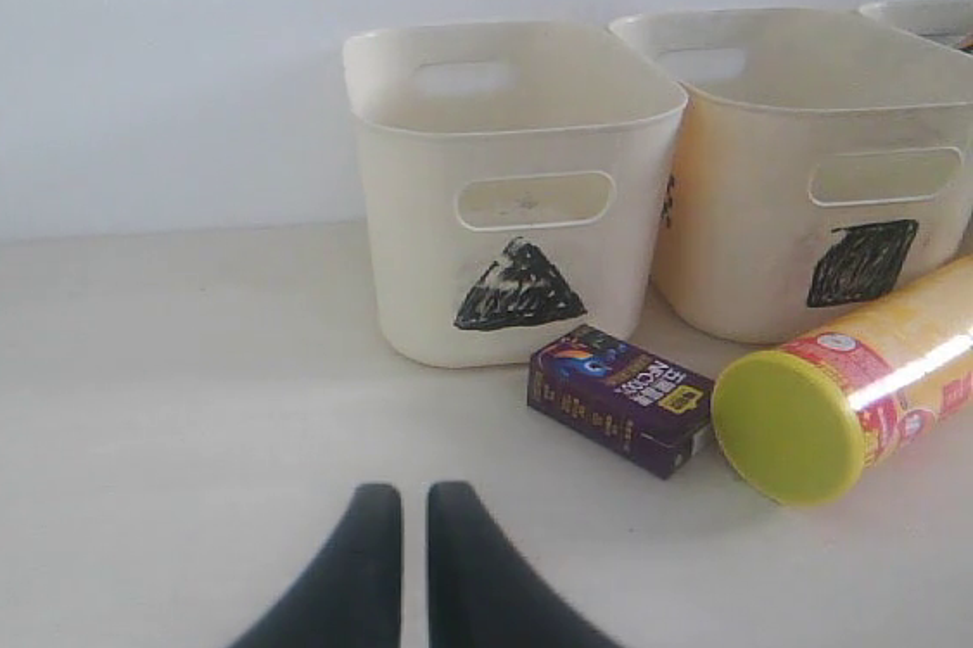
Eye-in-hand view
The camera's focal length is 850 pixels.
Q1. Quick one: lateral offset from the jaws to the purple carton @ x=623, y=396? Tell me briefly.
A1. From here, 3.8 in to the right.

Q2. distance from fingertips to the triangle bin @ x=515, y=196? Tell me briefly.
A2. 14.6 in from the fingertips.

Q3. How far must you still advance to be level with the purple carton? Tell me briefly.
A3. Around 10.5 in to go.

